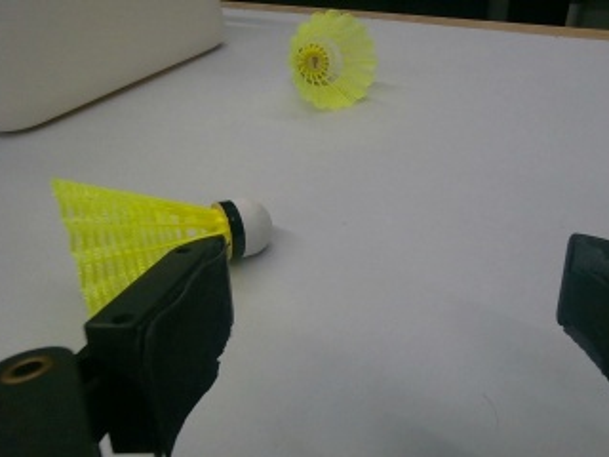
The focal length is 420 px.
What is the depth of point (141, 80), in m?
0.38
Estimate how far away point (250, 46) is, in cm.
42.8
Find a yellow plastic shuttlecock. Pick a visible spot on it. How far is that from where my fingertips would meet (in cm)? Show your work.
Where the fingertips would meet: pixel (391, 252), depth ≈ 11.2 cm
Yellow plastic shuttlecock: pixel (333, 54), depth ≈ 29.5 cm
Ahead = object depth - fingertip depth = 29.5 - 11.2 = 18.3 cm
Right of the fingertips ≈ -2.7 cm
Down from the fingertips ≈ -13.1 cm
Total distance = √(ahead² + right² + down²) = √(18.3² + (-2.7)² + (-13.1)²) = 22.7 cm
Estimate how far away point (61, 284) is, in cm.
18.8
